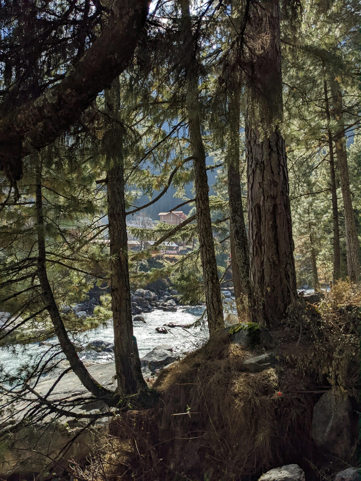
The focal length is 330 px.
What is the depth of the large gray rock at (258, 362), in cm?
349.6
